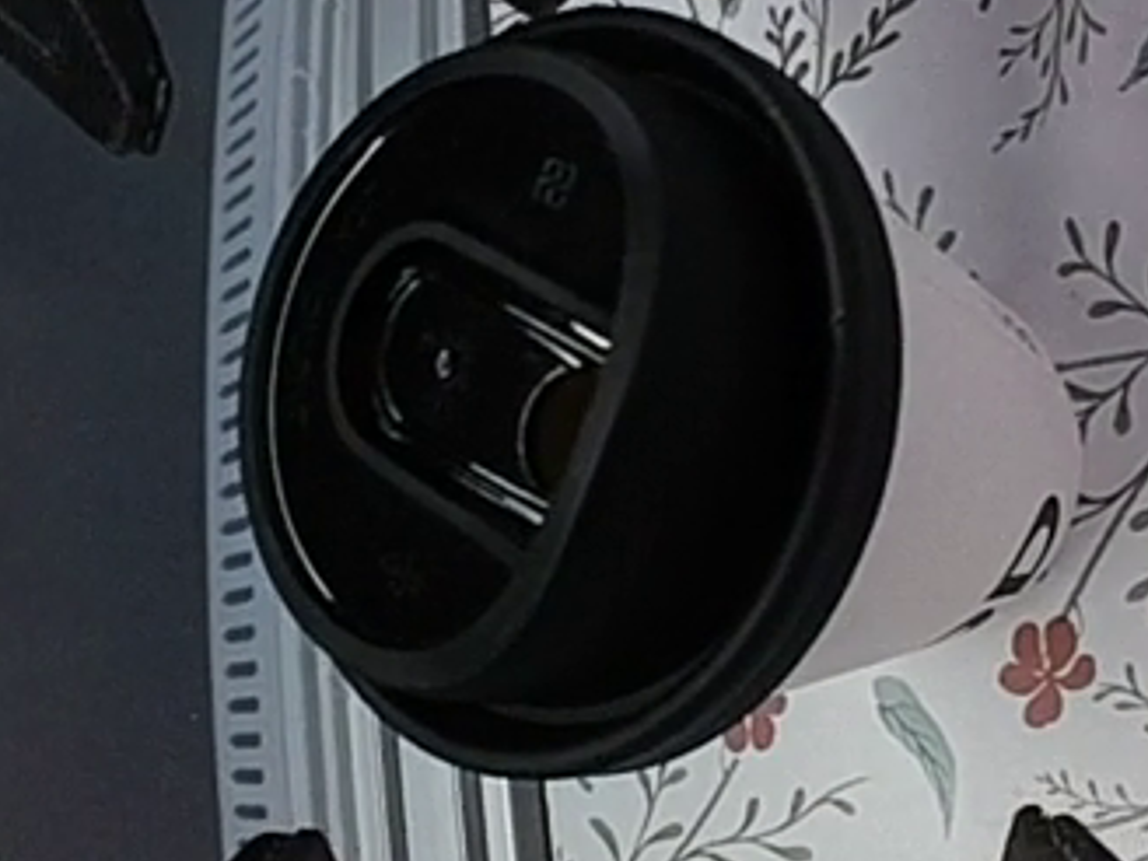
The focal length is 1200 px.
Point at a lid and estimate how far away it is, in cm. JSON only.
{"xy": [645, 582], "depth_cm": 10.5}
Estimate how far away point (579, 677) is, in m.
0.11
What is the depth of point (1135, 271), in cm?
19.8
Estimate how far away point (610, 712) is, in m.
0.11
